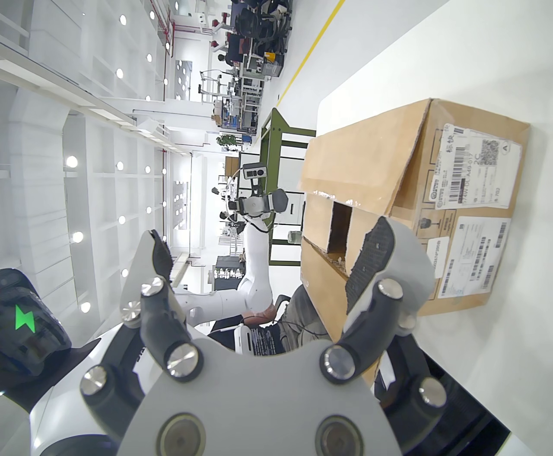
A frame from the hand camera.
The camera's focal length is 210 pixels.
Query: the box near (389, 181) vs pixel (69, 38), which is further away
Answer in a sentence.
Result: In this photo, of the box near (389, 181) and pixel (69, 38), the more distant one is pixel (69, 38).
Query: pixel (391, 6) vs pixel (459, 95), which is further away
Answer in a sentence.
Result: In this photo, of pixel (391, 6) and pixel (459, 95), the more distant one is pixel (391, 6).
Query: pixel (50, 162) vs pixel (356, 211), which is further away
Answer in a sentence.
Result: In this photo, of pixel (50, 162) and pixel (356, 211), the more distant one is pixel (50, 162).
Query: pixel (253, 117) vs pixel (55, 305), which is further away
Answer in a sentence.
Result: In this photo, of pixel (253, 117) and pixel (55, 305), the more distant one is pixel (253, 117).
